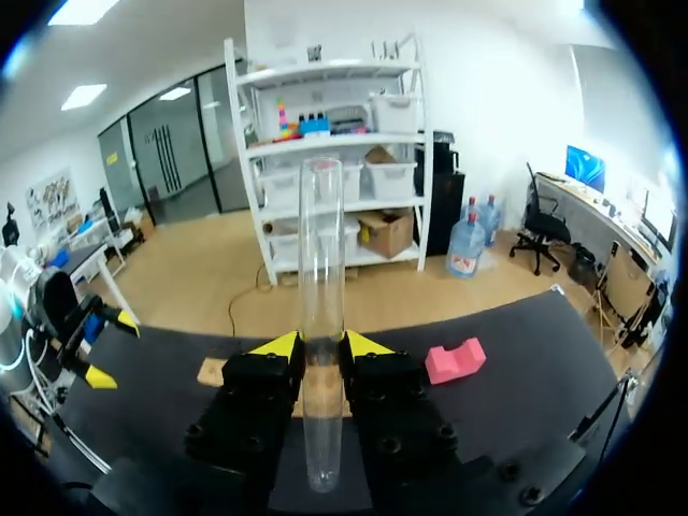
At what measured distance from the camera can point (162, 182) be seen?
2.92 meters

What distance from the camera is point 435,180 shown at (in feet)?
4.75

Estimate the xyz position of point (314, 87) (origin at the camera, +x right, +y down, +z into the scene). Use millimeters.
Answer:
(-113, -1225, 1385)

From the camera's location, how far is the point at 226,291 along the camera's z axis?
1.70m

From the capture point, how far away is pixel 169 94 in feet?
7.11

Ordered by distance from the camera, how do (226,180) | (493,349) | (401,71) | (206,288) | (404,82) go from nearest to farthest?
(493,349) < (401,71) < (404,82) < (206,288) < (226,180)

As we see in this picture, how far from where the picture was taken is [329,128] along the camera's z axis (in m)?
1.19

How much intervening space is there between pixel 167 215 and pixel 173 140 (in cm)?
133.0

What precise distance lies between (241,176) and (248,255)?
1485 millimetres

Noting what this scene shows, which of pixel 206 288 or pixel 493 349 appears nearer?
pixel 493 349

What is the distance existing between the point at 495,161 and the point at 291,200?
1.92m

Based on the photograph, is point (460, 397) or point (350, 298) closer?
point (460, 397)

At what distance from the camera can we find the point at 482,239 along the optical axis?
1.33 meters

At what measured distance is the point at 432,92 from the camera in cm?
137.7

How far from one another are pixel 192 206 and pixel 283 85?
8.770 ft

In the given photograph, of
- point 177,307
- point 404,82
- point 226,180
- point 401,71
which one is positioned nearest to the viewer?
point 401,71

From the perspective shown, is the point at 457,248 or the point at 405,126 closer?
the point at 405,126

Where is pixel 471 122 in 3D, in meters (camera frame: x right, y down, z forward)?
(1.242, -1.128, 1.466)

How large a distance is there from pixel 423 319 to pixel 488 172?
1582 millimetres

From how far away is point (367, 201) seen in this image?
1.38m

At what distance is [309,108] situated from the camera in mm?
1475

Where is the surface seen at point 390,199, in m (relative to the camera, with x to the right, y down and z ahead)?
(0.384, -0.322, 1.368)

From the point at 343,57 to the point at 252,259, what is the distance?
1.85 meters
